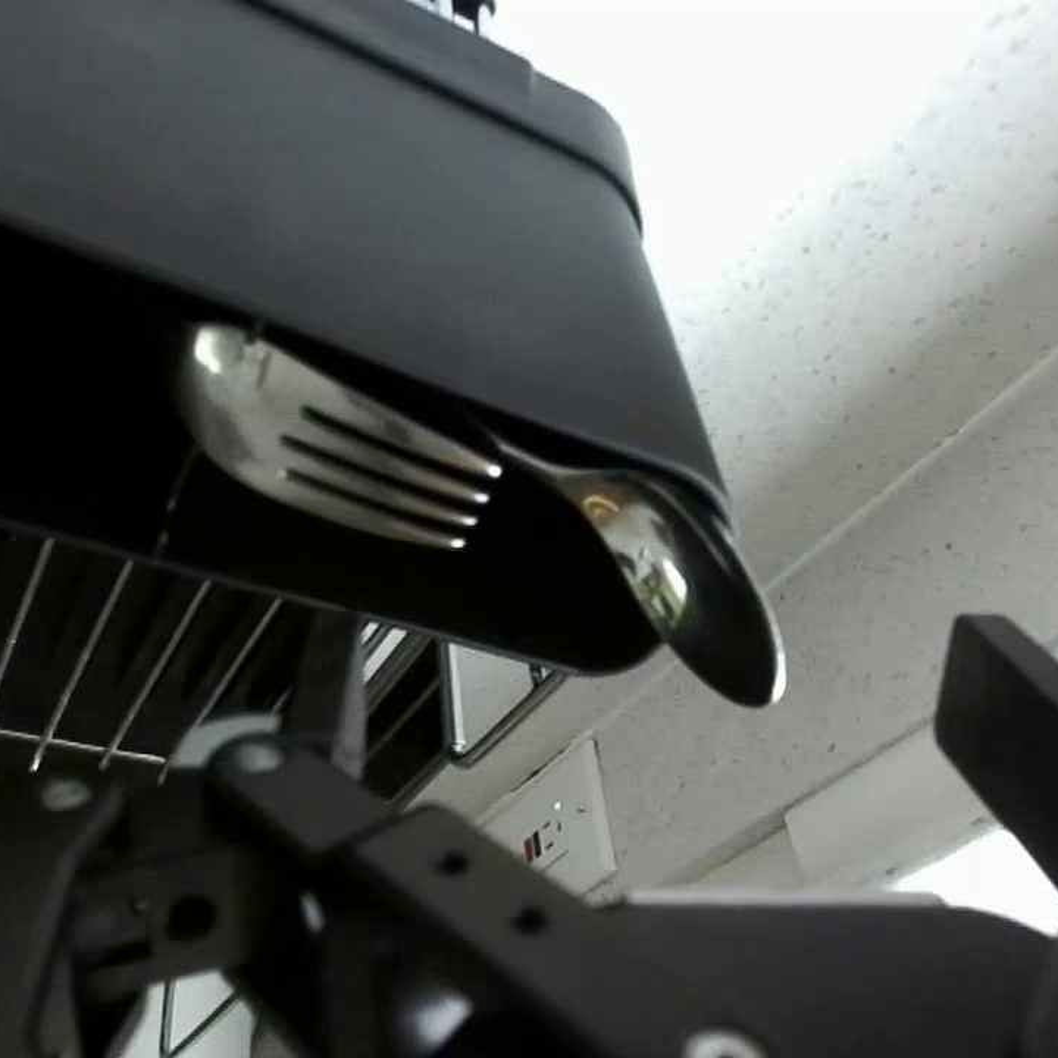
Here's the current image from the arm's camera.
I'm trying to figure out if the fork at (344, 440) or the caddy at (382, 191) is closer to the camera. Which? the fork
How long is it, the fork at (344, 440)? Use mm. No need to be exact. Spell it out. fifty-two millimetres
